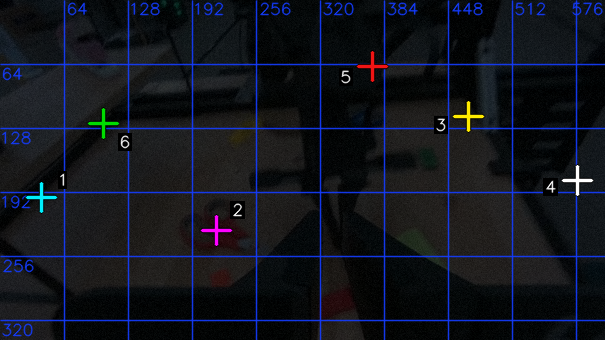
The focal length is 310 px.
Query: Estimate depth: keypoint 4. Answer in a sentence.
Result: Measured from the camera, keypoint 4 is 1519 mm away.
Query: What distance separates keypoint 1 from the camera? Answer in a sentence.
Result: The scene depth at keypoint 1 is 500 mm.
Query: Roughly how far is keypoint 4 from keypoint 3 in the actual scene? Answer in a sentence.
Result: Keypoint 3 lies at a distance from keypoint 4 of about 1484 mm.
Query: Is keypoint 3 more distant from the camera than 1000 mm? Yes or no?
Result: no
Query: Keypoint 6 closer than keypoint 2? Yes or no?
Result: no
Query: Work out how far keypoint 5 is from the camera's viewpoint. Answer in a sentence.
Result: The picture puts keypoint 5 at a depth of 255 mm.
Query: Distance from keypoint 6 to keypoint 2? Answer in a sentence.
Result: Measured point to point, keypoint 2 and keypoint 6 are 437 mm apart.
